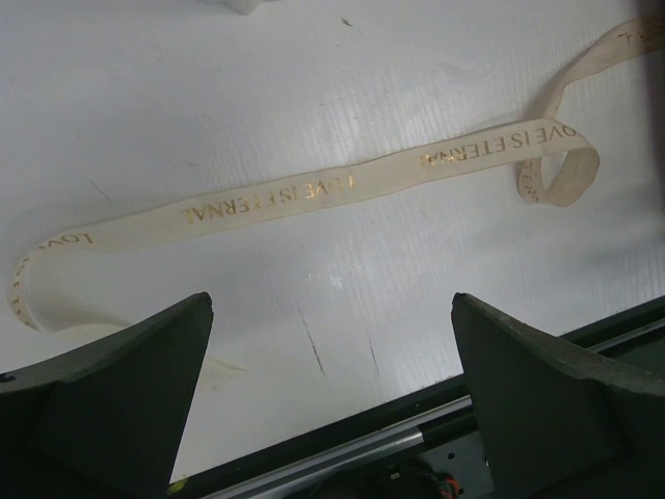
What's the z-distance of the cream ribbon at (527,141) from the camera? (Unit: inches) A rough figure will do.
11 in.

